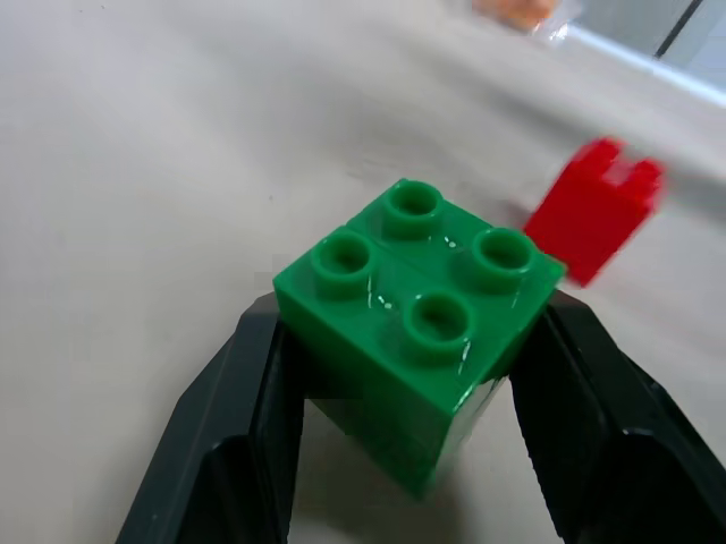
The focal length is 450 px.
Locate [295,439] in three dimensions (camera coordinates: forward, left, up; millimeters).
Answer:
(79, 12, -30)

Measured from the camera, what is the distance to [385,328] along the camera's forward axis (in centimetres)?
6.8

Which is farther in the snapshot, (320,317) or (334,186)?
(334,186)

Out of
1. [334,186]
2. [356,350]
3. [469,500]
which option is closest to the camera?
[356,350]

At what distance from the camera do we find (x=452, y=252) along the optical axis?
79 mm

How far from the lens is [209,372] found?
6.9 centimetres

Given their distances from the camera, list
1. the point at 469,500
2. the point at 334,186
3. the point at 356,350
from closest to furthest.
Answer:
1. the point at 356,350
2. the point at 469,500
3. the point at 334,186

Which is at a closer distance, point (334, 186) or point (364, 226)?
point (364, 226)

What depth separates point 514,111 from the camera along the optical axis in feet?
0.886

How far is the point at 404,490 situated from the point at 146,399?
0.056 m

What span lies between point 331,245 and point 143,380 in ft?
0.181

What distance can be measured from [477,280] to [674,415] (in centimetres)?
3.3

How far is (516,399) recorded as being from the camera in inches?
3.50

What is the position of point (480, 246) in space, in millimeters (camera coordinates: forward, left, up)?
(76, -20, 4)

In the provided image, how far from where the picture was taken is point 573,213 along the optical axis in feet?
0.486

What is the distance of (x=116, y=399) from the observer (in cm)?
9.3

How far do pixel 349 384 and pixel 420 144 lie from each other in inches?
6.21

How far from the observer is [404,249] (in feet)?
0.260

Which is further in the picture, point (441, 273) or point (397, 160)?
point (397, 160)

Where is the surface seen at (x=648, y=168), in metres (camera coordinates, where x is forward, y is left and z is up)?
(0.144, -0.093, 0.034)

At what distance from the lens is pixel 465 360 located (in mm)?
65

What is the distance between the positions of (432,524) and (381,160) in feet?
0.470
